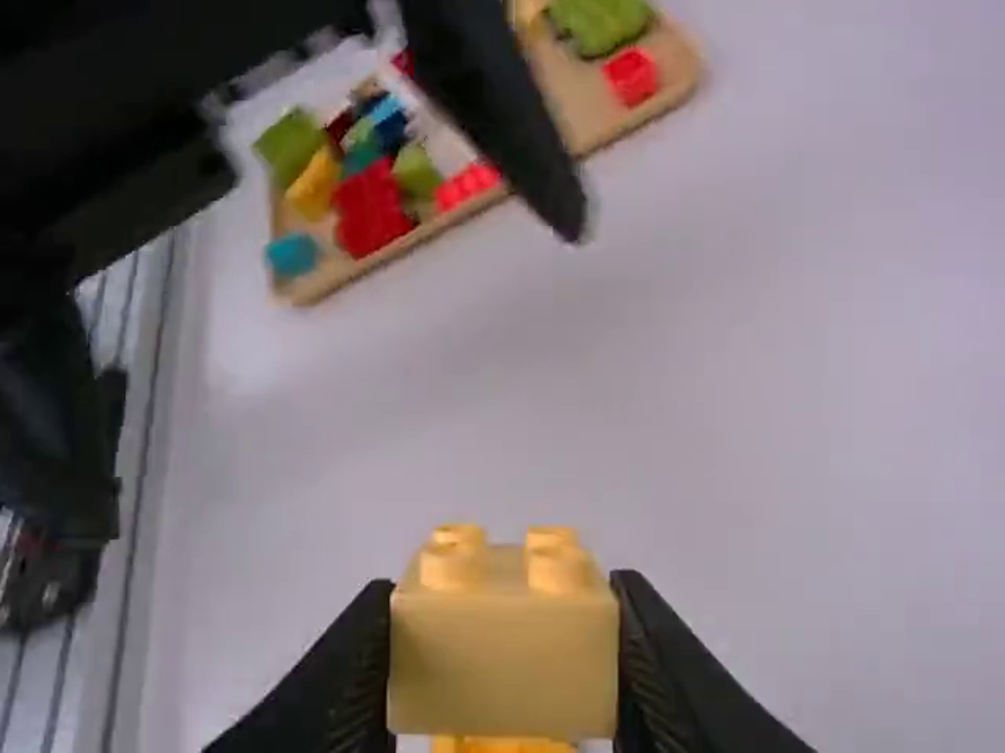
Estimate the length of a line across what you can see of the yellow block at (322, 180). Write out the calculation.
True size ≈ 5.4 cm
Endpoints: (299, 212), (336, 163)
Size in the image = √((336 - 299)² + (212 - 163)²) = 61 px
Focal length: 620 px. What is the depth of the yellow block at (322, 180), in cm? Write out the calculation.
Depth = focal length × true size / size in the image = 620 × 5.4 / 61 = 54.9 cm
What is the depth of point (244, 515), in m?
0.41
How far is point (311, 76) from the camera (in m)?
0.71
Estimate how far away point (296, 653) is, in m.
0.35
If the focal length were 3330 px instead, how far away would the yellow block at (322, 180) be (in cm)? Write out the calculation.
Depth = focal length × true size / size in the image = 3330 × 5.4 / 61 = 294.8 cm
